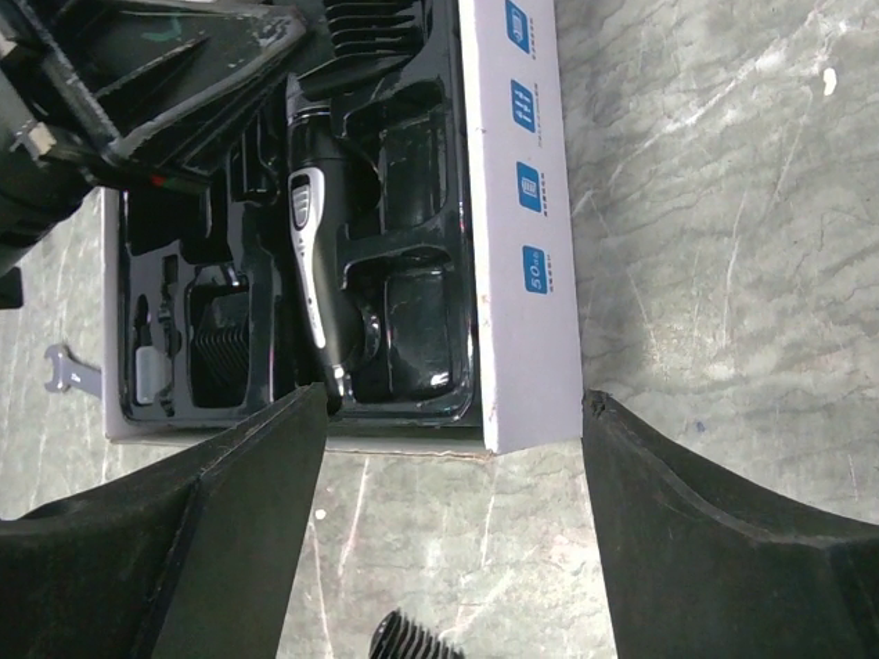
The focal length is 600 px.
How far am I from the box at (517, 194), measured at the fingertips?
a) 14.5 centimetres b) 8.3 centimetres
b) 8.3 centimetres
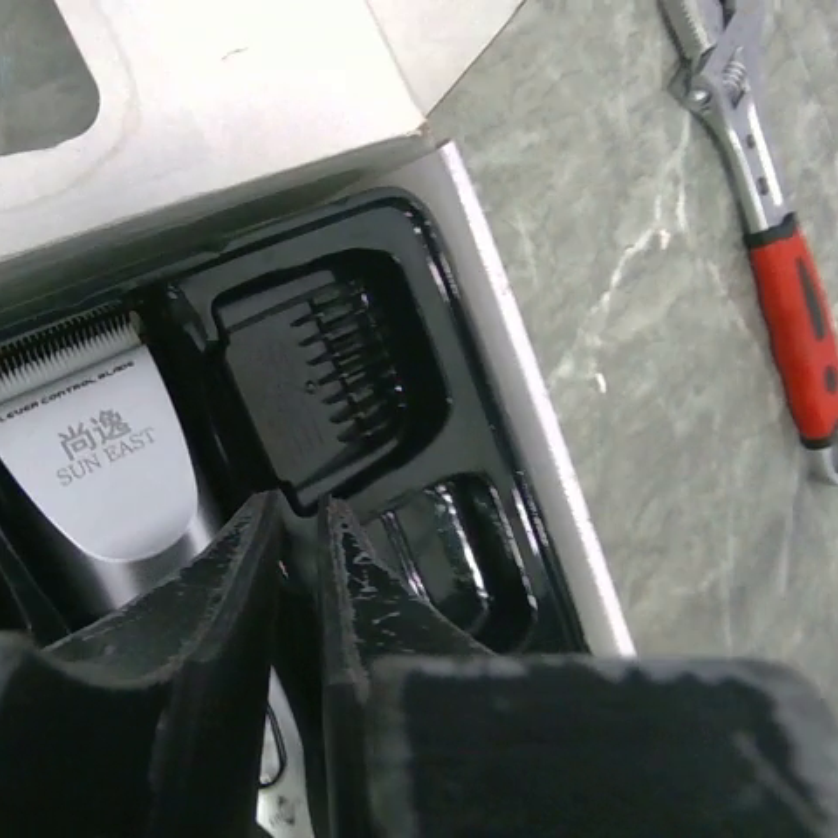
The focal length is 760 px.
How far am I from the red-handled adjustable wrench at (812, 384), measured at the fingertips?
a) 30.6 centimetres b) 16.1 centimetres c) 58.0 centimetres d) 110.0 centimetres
a) 30.6 centimetres
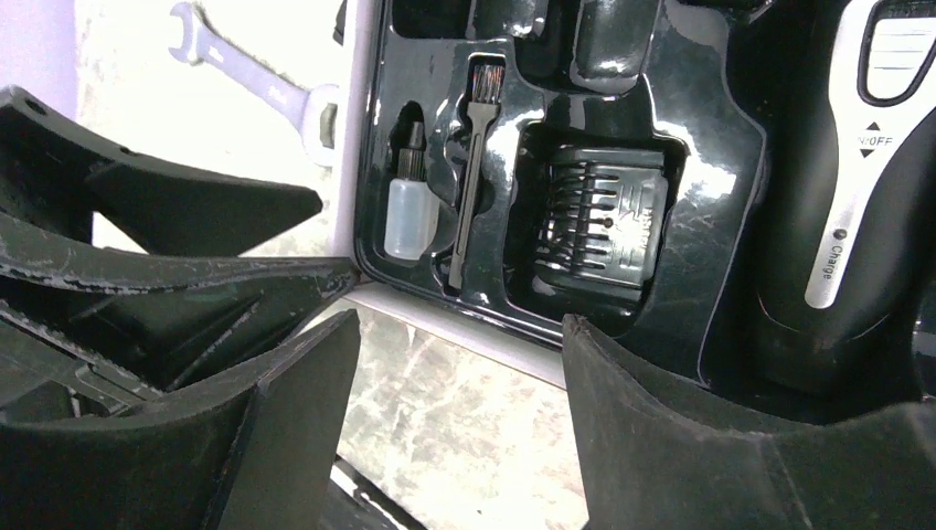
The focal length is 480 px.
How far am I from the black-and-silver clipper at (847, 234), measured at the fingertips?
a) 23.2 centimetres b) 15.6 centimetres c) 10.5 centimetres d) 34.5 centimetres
c) 10.5 centimetres
